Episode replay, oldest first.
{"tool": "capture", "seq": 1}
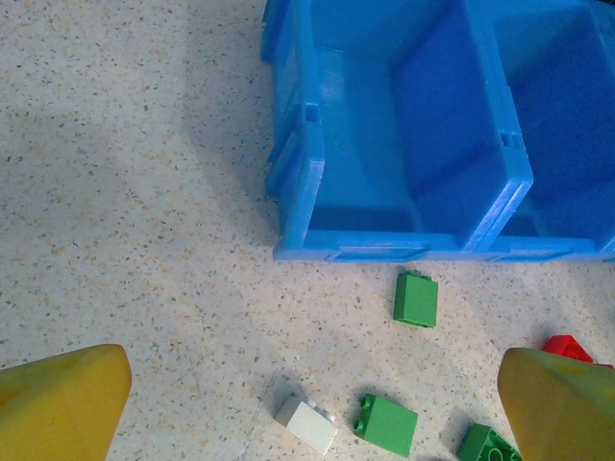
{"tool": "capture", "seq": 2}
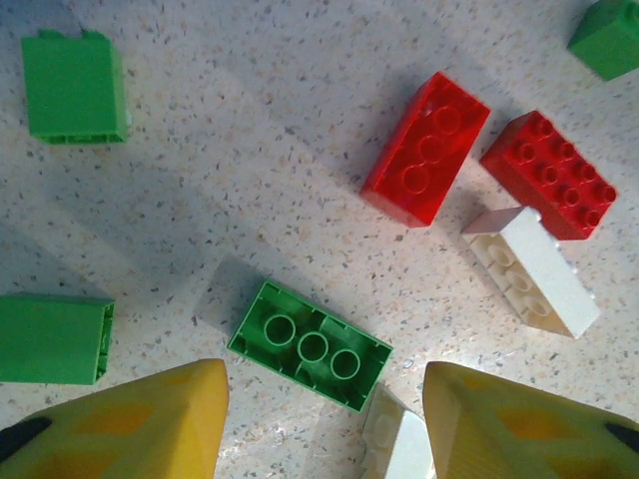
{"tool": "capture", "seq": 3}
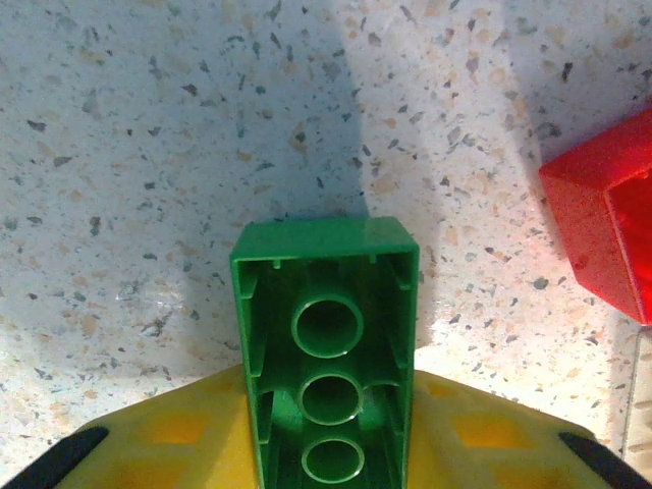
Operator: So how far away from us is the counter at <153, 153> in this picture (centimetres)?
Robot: 8.0 centimeters.
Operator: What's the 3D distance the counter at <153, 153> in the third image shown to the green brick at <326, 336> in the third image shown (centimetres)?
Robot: 5.1 centimeters.
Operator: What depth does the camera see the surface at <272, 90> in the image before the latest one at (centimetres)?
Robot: 18.2 centimeters.
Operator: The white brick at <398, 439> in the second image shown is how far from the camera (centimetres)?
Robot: 15.8 centimeters.
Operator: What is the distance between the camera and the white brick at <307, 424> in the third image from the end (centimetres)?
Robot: 23.9 centimeters.
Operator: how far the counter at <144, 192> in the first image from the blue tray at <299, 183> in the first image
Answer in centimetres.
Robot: 13.5 centimeters.
